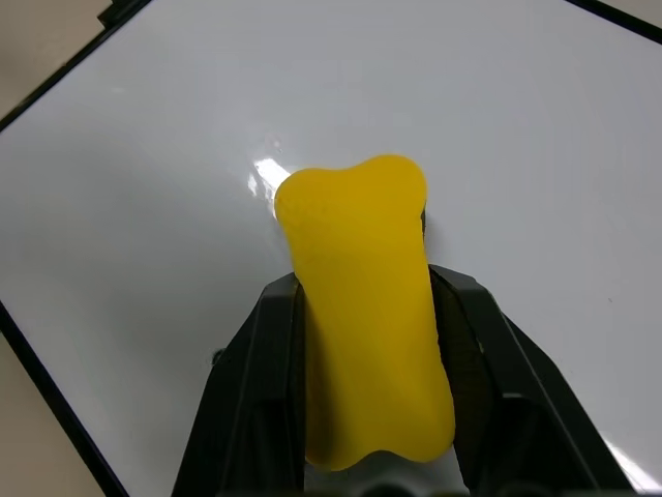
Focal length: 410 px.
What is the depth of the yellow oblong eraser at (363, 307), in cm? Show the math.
Actual span ≈ 6.0 cm
Edge pixels: (347, 169), (381, 450)
Span in the image = √((381 - 347)² + (450 - 169)²) = 283 px
Depth = focal length × actual span / span in the image = 410 × 6.0 / 283 = 8.7 cm
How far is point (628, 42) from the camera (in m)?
0.120
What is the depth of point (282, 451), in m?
0.064
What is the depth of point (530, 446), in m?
0.063
